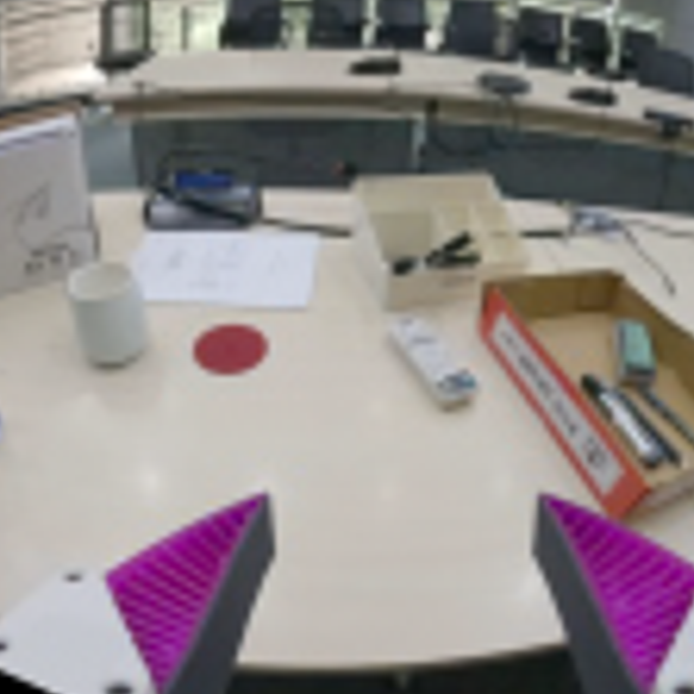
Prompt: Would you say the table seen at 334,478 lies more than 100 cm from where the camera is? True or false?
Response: false

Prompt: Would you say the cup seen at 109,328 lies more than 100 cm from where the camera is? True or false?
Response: false

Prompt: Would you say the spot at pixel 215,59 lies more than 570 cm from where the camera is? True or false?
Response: false

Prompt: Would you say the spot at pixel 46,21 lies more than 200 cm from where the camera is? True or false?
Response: true

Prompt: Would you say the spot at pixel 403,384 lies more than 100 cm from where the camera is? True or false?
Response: false

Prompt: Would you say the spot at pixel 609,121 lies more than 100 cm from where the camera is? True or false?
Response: true

